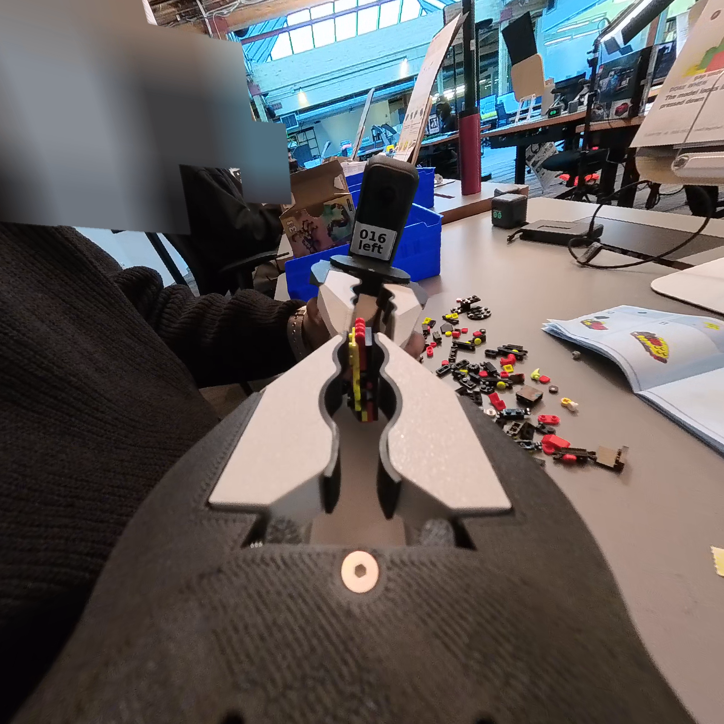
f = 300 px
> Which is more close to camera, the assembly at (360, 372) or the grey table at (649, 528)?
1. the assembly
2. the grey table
1.
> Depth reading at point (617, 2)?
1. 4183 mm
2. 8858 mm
1.
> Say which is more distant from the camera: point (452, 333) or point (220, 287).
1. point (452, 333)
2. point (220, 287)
2.
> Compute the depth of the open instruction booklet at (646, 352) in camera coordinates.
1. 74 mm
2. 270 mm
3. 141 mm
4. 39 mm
2.
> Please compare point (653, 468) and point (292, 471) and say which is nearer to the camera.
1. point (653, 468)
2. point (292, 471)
2.
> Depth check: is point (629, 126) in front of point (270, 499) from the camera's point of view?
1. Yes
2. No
2.
